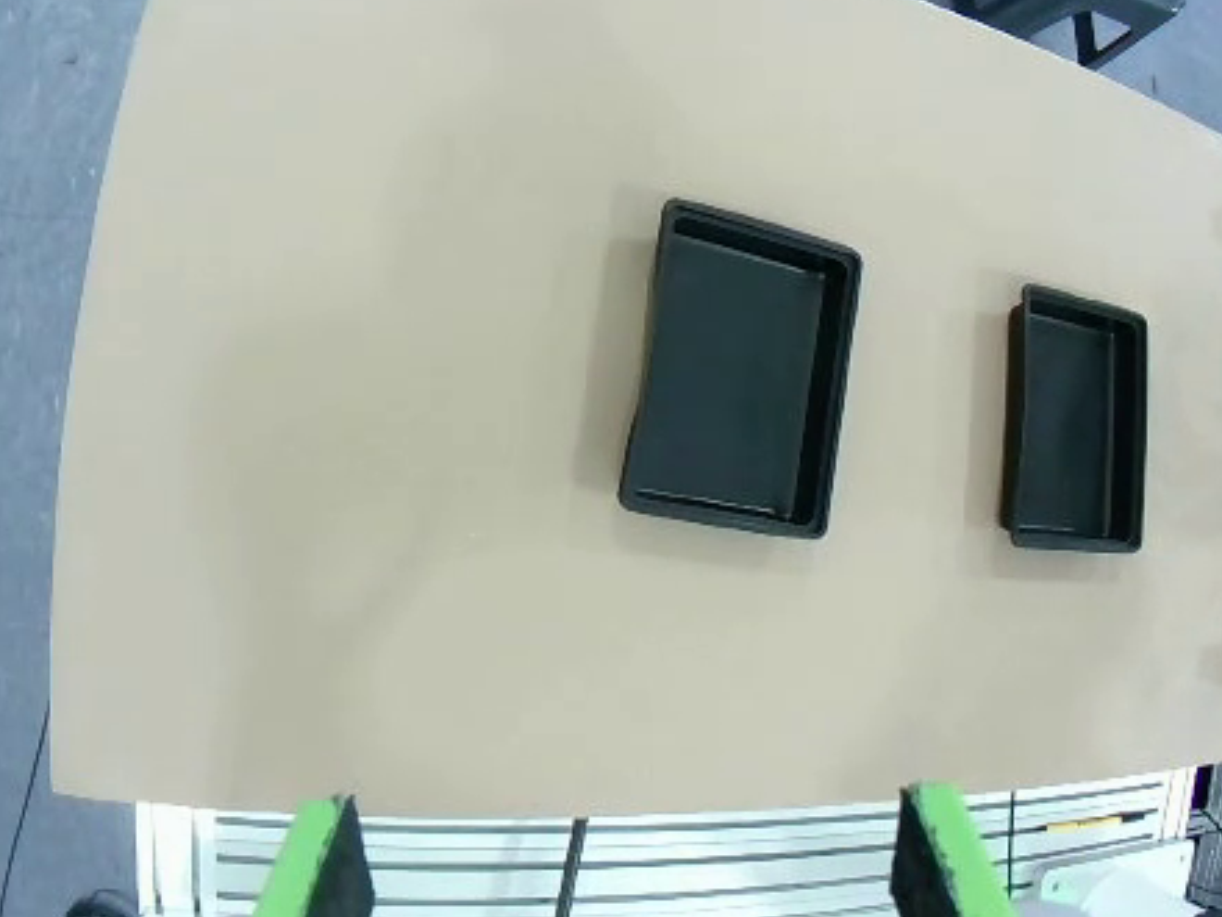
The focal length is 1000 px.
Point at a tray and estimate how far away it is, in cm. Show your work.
Position in the image: (751, 295)
Endpoints: (648, 355), (843, 386)
Apparent size = sqrt((843 - 648)**2 + (386 - 355)**2) = 197 px
Actual size ~ 12.6 cm
Depth = focal length * actual size / apparent size = 1000 * 12.6 / 197 = 64.0 cm
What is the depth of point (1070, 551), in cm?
73.1
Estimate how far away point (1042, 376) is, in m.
0.715
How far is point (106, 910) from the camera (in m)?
1.255
